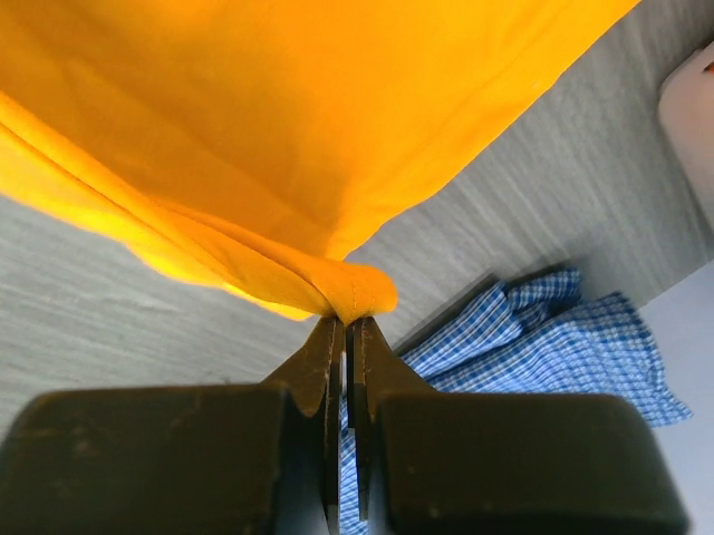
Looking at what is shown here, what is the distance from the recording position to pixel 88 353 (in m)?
0.206

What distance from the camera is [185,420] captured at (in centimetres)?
3.2

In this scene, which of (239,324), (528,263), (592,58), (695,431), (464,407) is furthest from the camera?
(695,431)

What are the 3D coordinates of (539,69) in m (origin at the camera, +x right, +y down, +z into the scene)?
(0.069, -0.076, 0.166)

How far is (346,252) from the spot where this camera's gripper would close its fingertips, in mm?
57

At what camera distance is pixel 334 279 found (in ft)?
0.472

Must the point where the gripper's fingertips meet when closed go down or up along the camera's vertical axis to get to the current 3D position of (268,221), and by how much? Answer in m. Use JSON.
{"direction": "up", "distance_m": 0.036}

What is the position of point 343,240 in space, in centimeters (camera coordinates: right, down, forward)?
(-0.7, -1.2, 19.4)

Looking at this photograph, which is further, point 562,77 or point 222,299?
point 222,299

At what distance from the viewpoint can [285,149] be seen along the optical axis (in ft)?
0.537

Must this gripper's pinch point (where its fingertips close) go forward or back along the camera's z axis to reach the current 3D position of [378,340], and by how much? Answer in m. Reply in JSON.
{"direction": "back", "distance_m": 0.039}

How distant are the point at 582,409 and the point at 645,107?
0.723ft

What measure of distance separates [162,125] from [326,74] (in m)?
0.058

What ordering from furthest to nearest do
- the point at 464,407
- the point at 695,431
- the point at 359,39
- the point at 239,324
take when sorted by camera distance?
the point at 695,431
the point at 239,324
the point at 359,39
the point at 464,407

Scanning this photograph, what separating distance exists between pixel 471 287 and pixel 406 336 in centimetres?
4.9

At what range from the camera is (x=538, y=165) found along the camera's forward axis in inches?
8.11

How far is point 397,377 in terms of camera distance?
86 millimetres

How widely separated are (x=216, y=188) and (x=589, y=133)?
0.168 meters

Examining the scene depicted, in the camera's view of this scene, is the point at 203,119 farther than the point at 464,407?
Yes

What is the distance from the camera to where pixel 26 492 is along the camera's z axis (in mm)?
29

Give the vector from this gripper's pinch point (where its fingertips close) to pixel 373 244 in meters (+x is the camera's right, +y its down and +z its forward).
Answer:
(0.010, -0.029, 0.061)

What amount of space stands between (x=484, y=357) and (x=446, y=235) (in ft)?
0.263

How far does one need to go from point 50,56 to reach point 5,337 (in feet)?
0.416

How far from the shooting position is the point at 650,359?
22.2cm

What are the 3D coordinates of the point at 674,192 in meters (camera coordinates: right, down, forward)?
(0.180, -0.043, 0.247)

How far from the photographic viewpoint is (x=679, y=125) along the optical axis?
0.179 meters
